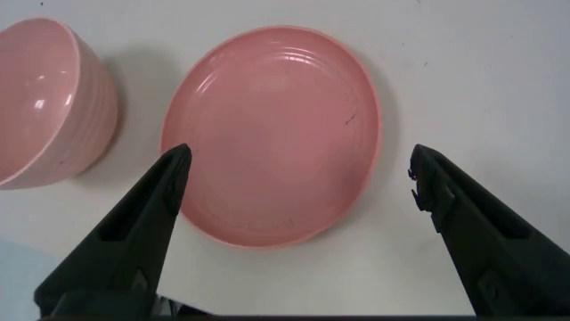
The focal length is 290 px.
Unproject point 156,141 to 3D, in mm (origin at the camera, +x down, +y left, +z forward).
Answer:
(-19, 110, 254)

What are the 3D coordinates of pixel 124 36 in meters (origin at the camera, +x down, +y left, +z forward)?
(-0.132, 0.163, 0.300)

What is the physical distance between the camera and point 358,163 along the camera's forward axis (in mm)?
187

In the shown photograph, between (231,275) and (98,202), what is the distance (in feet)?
0.47

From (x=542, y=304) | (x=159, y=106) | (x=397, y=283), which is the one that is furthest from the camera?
(x=159, y=106)

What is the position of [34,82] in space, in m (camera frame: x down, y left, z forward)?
(-0.077, 0.234, 0.273)

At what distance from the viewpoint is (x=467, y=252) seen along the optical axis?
0.09m

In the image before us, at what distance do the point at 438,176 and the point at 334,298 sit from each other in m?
0.12

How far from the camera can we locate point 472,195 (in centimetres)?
9.0

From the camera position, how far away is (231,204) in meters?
0.22

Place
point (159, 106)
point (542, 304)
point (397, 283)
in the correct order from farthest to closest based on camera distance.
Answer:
point (159, 106), point (397, 283), point (542, 304)

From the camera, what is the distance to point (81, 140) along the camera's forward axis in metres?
0.22

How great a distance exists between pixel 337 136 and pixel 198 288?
0.15 m

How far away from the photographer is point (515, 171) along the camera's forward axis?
169 millimetres

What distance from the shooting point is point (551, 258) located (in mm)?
67

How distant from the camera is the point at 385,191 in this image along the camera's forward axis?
0.616ft

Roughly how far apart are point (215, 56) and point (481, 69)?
193 mm

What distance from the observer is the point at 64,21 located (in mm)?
339

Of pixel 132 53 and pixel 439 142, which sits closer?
pixel 439 142

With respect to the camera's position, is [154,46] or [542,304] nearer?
[542,304]

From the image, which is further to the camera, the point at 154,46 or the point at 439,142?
the point at 154,46

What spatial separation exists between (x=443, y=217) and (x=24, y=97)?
0.36 metres

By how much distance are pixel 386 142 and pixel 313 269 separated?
98 millimetres
